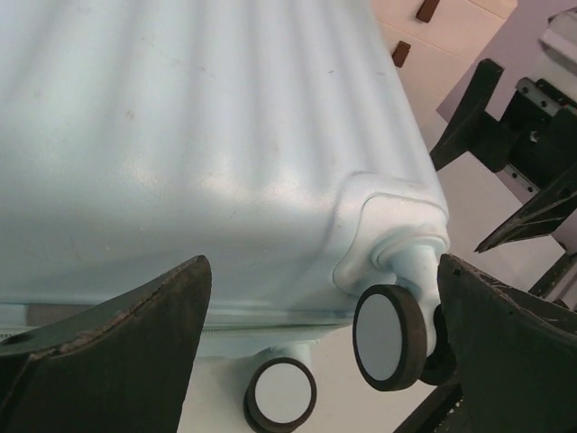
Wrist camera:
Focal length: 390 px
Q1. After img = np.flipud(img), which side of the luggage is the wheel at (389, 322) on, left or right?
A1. Right.

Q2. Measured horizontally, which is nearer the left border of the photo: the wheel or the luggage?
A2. The luggage.

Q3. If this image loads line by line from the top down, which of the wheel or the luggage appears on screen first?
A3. The luggage.

